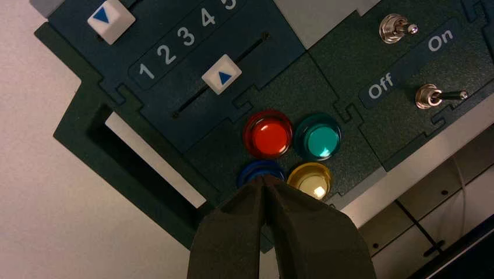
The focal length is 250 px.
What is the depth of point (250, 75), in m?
0.148
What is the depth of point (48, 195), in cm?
24.2
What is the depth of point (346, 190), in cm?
18.2
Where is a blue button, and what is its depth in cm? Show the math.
Position in the image: (251, 170)
Endpoints: (238, 175), (281, 167)
Apparent span = √((281 - 238)² + (175 - 167)²) = 44 px
Real span ≈ 2.8 cm
Depth = focal length × real span / apparent span = 250 × 2.8 / 44 = 15.9 cm
